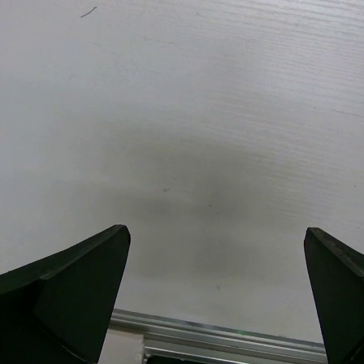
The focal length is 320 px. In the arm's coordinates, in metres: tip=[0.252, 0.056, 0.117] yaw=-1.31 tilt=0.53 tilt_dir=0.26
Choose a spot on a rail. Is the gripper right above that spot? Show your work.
Rail: at (232, 349)
Spot straight below the gripper: (221, 169)
Error right in the picture ≈ 0.009 m
Error up in the picture ≈ -0.191 m
Picture right, in the arm's axes = (cos(yaw), sin(yaw)) = (cos(-1.31), sin(-1.31)) = (0.258, -0.966)
Picture up, in the arm's axes = (-sin(yaw), cos(yaw)) = (0.966, 0.258)
Move = error right · picture right + error up · picture up = 0.009 · (0.258, -0.966) + (-0.191) · (0.966, 0.258) = (-0.182, -0.058) m
Target = tip + move = (0.252, 0.056) + (-0.182, -0.058) = (0.070, -0.002) m
Distance to move = √((-0.182)² + (-0.058)²) = 0.191 m
Lined up (within 0.02 m)? 0.191 ≥ 0.02, so no
